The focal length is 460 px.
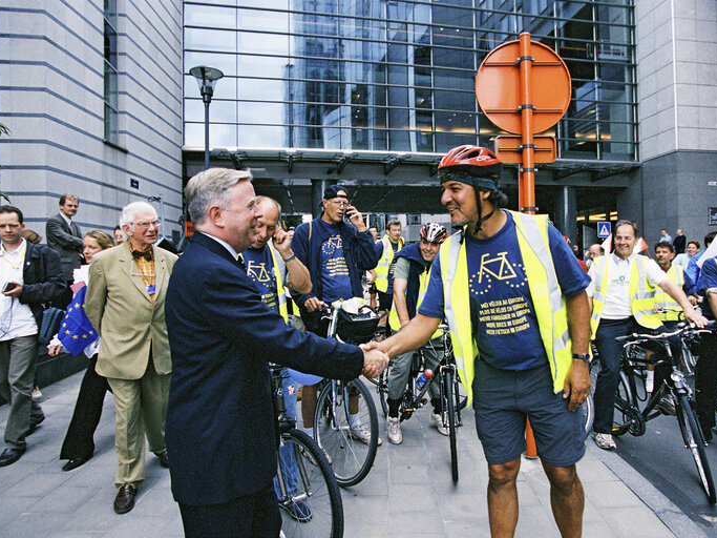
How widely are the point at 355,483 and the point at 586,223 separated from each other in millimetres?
28566

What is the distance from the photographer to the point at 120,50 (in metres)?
12.3

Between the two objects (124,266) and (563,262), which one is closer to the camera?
(563,262)

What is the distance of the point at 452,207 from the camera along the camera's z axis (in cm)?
243

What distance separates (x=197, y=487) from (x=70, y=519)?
82.0 inches

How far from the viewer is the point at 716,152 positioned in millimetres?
19200

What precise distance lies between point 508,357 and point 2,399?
19.0 feet

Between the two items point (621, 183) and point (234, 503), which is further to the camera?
point (621, 183)

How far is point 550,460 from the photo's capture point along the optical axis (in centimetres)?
231

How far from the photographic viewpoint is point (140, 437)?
3.51m

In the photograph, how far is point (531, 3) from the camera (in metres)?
22.3

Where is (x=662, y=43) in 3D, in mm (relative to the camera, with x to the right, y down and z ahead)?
(13211, -9768, 19729)

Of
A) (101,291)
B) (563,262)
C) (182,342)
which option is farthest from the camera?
(101,291)

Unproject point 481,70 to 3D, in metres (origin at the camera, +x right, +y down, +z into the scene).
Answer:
(1.06, -1.71, 3.96)

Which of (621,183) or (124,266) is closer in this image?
(124,266)

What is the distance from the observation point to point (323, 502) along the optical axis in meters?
2.53

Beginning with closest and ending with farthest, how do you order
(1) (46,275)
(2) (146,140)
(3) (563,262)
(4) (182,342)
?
(4) (182,342)
(3) (563,262)
(1) (46,275)
(2) (146,140)

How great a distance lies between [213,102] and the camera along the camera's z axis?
19159mm

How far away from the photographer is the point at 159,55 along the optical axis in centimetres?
1499

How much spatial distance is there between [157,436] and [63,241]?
4606 mm

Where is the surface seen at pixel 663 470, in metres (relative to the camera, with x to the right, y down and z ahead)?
(2.55, 1.68, 3.80)

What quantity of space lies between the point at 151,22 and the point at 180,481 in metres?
16.1

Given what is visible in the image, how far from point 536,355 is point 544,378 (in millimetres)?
132
